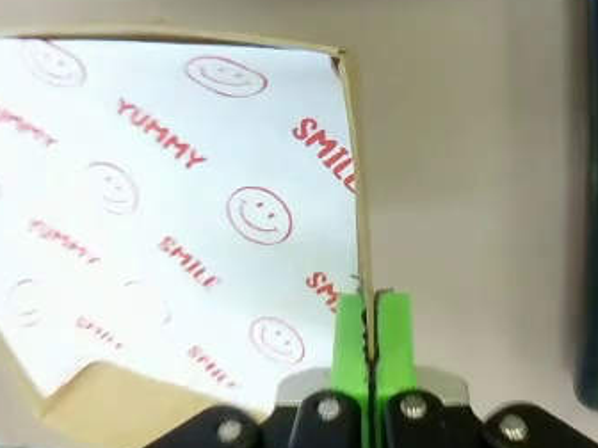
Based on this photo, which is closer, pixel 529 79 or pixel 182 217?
pixel 182 217

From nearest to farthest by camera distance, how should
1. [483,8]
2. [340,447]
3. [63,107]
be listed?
1. [340,447]
2. [63,107]
3. [483,8]

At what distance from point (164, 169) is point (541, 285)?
28.3 centimetres

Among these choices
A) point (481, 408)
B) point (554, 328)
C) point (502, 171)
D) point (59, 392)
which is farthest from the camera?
point (481, 408)

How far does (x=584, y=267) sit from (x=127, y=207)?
0.288 meters

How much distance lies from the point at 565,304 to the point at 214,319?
0.886 ft

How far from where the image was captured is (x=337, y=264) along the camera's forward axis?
0.489ft

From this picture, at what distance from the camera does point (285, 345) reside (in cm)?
16.8

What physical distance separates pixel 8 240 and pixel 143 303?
4.3cm

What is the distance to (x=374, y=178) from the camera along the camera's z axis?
13.98 inches

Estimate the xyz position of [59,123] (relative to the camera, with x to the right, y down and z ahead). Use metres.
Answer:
(-0.057, -0.023, 0.145)

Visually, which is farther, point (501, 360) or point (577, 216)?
point (501, 360)

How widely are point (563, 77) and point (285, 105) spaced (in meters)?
0.230

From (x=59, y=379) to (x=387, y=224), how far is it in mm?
216

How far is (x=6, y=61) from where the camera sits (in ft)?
0.456

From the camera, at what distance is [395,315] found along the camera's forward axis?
129mm

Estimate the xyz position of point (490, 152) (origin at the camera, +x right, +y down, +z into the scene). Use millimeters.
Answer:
(102, -38, 334)

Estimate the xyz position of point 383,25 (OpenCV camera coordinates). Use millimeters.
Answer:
(42, -101, 316)

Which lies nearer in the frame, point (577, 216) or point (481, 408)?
point (577, 216)

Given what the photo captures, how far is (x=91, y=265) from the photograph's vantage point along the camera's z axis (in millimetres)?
169

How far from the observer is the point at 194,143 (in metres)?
0.139

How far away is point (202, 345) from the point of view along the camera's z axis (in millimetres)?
176

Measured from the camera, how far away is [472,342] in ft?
1.286
